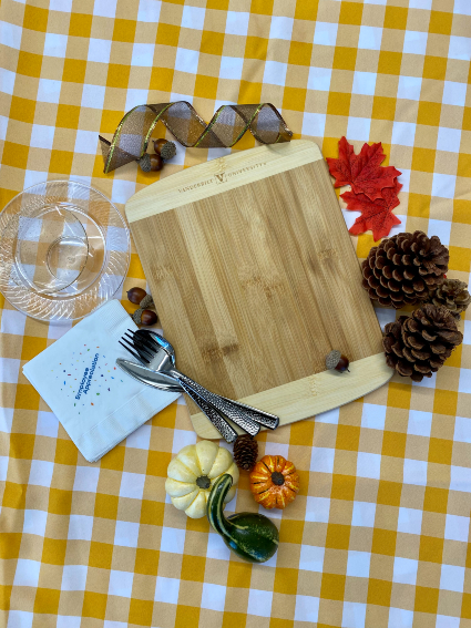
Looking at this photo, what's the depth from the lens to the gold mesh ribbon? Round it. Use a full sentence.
The estimated depth of the gold mesh ribbon from the camera is 0.91 metres.
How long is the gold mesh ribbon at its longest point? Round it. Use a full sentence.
The maximum extent of the gold mesh ribbon is roughly 0.20 metres.
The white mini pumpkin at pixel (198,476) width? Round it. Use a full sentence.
The white mini pumpkin at pixel (198,476) measures 0.08 metres across.
